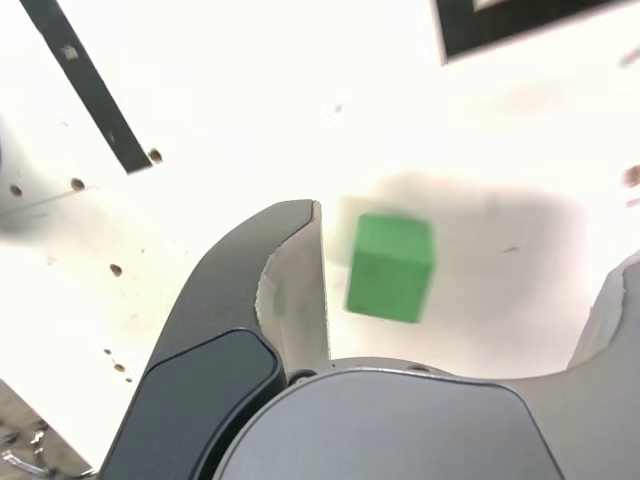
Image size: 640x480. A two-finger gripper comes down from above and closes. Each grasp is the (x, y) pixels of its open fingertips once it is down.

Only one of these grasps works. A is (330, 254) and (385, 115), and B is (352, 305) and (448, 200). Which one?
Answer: B

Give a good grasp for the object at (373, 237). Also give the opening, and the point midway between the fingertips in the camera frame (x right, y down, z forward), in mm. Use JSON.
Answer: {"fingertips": [[334, 246], [443, 266]], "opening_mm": 63, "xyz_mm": [41, 9, 223]}

